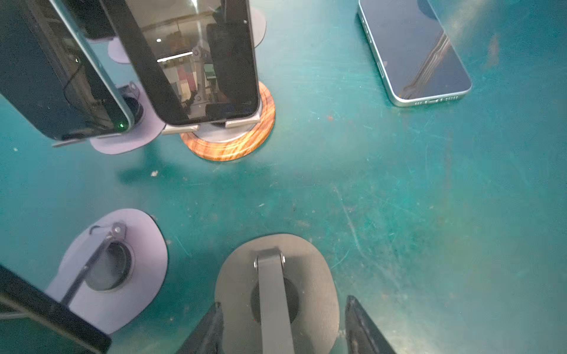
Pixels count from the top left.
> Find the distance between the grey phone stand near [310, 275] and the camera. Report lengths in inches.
5.5
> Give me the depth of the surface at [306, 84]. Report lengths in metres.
0.198
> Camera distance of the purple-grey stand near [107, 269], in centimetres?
14.7
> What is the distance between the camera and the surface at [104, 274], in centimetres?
14.6
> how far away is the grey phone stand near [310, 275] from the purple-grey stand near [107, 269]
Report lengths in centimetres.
15.0
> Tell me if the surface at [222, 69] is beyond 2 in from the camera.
Yes.
